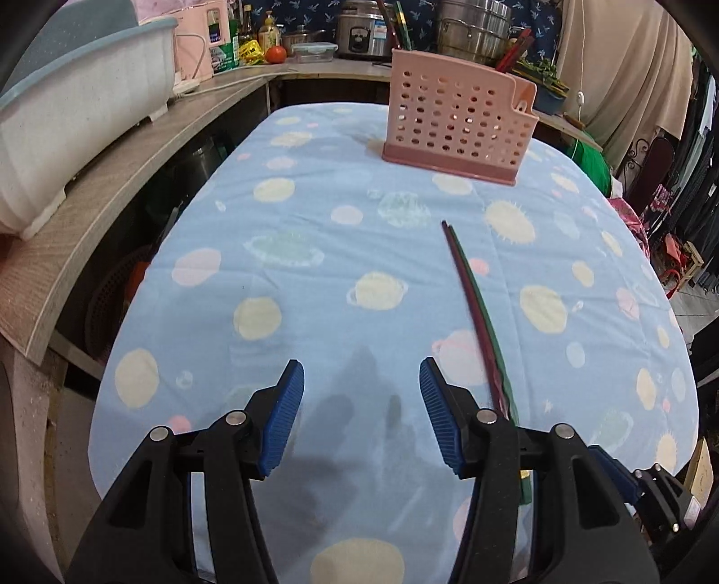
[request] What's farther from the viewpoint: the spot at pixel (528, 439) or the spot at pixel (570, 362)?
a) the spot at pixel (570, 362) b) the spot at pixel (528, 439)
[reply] a
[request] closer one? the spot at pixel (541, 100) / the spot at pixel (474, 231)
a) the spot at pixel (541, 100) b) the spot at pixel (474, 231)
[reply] b
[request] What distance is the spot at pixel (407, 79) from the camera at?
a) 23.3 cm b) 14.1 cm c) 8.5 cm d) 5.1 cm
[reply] a
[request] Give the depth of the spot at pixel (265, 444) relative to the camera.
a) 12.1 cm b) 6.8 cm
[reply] b
